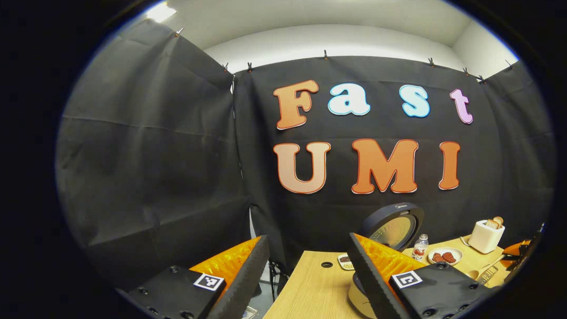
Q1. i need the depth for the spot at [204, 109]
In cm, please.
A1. 77.9cm

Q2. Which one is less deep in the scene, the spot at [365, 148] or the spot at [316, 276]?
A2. the spot at [316, 276]

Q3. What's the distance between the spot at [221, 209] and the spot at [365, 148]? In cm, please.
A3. 81.6cm

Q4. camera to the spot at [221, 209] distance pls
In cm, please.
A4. 77.9cm

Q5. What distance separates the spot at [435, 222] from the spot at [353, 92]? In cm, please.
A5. 98.8cm

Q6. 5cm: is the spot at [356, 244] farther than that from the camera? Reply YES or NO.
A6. YES

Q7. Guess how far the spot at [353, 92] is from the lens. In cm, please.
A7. 81.9cm

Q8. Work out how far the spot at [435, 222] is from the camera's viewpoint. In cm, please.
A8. 59.3cm

